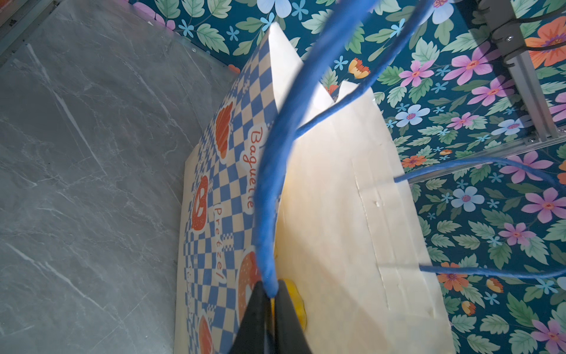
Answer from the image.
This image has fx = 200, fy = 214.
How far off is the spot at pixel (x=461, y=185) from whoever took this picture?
That's 30.7 inches.
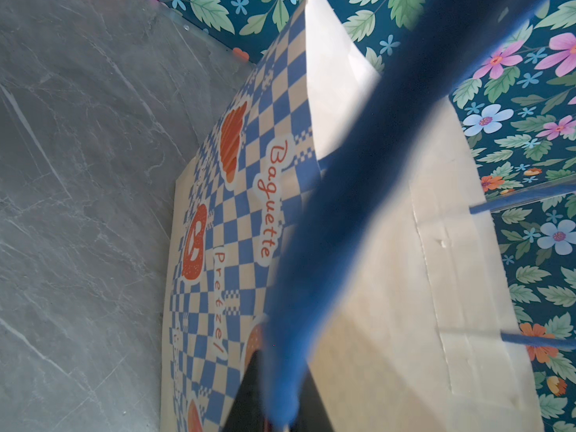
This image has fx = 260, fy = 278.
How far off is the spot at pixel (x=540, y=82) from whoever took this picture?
That's 19.6 inches.
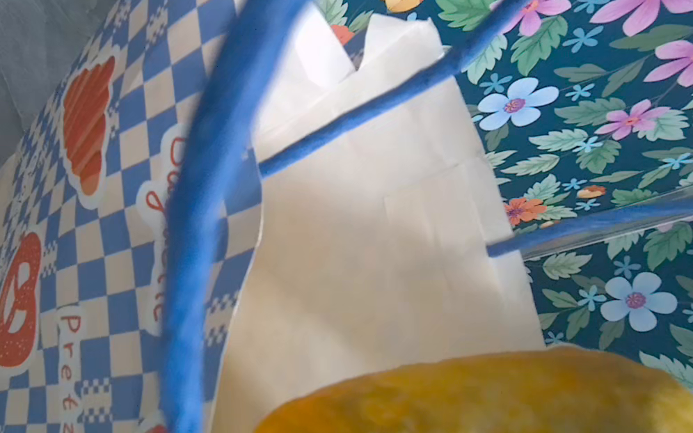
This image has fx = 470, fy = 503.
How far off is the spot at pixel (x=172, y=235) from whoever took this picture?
That's 2.3 inches.
